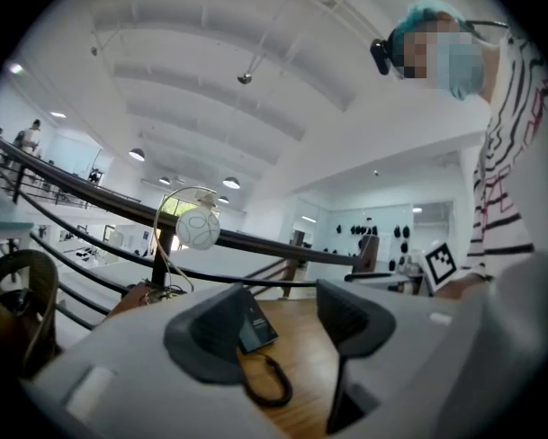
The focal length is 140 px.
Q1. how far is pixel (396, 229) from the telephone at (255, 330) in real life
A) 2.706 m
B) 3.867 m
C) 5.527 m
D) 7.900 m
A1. B

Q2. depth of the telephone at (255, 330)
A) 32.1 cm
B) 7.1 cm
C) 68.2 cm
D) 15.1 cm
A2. A

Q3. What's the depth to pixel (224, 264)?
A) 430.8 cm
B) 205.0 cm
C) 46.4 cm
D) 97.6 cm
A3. B

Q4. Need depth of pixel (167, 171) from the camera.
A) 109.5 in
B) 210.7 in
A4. B

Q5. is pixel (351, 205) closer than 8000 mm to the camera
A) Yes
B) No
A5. A

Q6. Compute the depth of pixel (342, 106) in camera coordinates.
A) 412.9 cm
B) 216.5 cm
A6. B

